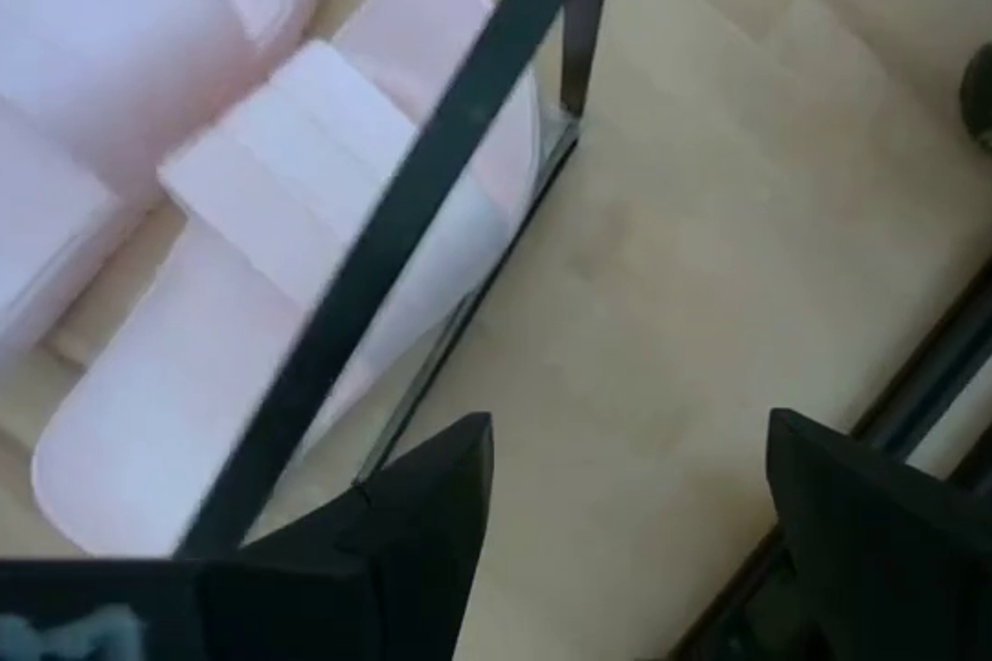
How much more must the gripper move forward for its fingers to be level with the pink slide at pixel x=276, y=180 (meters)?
0.096 meters.
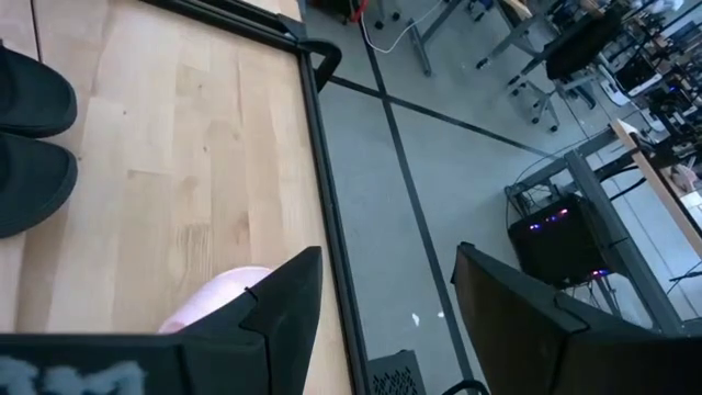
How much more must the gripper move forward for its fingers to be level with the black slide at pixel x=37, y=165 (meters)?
0.202 meters.
